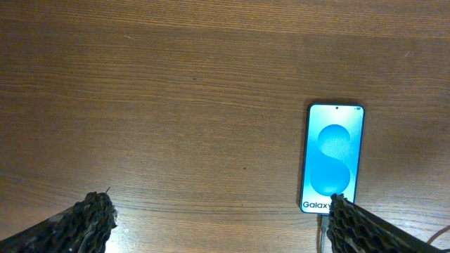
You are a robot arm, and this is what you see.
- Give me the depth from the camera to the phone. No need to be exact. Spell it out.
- Thirty-one centimetres.
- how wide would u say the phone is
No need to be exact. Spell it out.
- Eight centimetres.
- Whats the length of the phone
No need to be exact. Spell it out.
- Sixteen centimetres.
